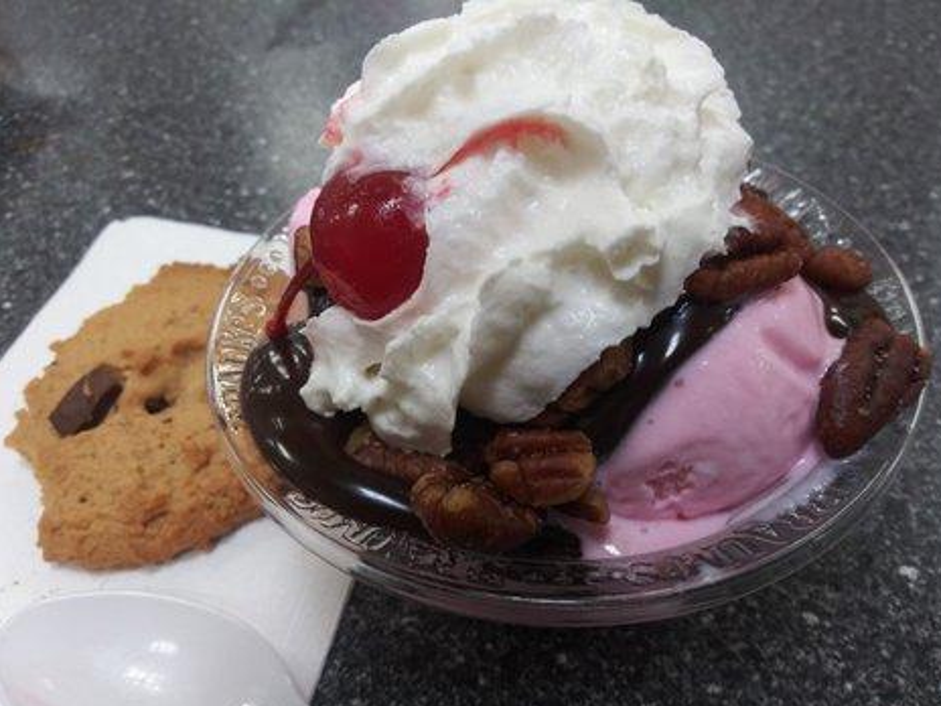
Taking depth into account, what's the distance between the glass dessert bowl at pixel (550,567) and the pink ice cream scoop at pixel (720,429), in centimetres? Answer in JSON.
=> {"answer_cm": 4}
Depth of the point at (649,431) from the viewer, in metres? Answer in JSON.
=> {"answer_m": 0.24}
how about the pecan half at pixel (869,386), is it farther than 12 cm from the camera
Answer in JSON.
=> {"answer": true}
